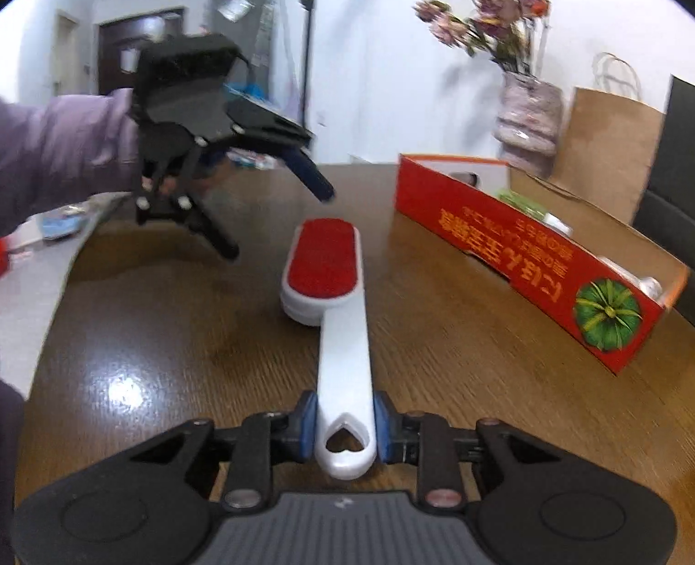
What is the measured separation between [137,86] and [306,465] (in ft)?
0.911

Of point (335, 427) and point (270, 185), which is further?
point (270, 185)

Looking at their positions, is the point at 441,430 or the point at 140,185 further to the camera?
the point at 140,185

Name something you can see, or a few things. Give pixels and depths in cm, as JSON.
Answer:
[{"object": "wooden table", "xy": [170, 335], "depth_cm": 20.4}, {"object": "lint brush", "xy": [333, 299], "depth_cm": 20.3}, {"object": "open red cardboard box", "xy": [527, 257], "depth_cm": 26.0}]

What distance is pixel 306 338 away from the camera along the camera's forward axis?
0.214 meters

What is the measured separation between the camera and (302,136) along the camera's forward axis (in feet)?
0.926

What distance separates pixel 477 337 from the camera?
22.8 cm

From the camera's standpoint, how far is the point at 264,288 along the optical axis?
25.8 cm

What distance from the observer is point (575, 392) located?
7.31 inches

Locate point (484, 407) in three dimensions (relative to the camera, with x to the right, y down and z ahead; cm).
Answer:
(7.9, 7.0, 17.5)

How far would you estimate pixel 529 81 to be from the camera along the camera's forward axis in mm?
473

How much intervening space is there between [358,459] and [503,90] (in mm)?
685

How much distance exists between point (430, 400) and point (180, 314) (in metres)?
0.178

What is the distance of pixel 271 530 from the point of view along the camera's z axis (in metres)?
0.043

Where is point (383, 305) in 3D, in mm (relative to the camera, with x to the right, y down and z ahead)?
(27, 17, 250)

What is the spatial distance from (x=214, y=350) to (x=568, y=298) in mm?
263

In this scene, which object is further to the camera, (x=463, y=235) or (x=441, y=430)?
(x=463, y=235)

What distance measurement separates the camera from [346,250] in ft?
0.823
